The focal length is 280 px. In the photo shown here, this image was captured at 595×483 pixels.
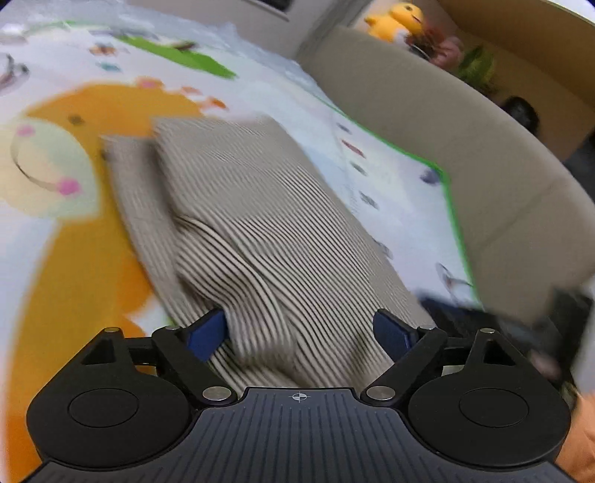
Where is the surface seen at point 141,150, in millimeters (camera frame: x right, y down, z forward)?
(-120, -78, 183)

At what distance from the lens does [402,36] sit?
918 millimetres

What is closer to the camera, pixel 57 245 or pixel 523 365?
pixel 523 365

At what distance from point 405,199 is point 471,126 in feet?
0.926

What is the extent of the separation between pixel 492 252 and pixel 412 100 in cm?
48.0

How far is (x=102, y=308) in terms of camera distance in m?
0.113

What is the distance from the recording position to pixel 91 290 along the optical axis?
115 mm

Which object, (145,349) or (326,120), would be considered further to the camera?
(326,120)

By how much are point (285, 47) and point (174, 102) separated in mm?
2030

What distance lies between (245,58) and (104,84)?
529 mm

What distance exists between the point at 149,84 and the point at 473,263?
2.045ft

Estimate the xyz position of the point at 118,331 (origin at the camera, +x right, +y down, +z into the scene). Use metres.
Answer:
(-0.066, 0.030, 0.084)

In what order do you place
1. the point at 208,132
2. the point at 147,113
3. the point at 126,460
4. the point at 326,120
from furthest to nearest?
the point at 326,120
the point at 147,113
the point at 208,132
the point at 126,460

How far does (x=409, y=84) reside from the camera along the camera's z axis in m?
0.670

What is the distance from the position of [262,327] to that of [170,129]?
0.161 m

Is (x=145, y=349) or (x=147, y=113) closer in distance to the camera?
(x=145, y=349)

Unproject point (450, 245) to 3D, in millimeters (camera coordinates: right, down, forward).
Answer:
(280, -10, 458)

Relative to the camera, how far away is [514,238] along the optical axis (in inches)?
16.31

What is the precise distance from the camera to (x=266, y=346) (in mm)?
123

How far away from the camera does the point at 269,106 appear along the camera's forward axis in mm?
422

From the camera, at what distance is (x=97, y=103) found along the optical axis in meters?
0.201

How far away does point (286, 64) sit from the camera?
961mm

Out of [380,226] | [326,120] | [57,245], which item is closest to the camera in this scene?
[57,245]
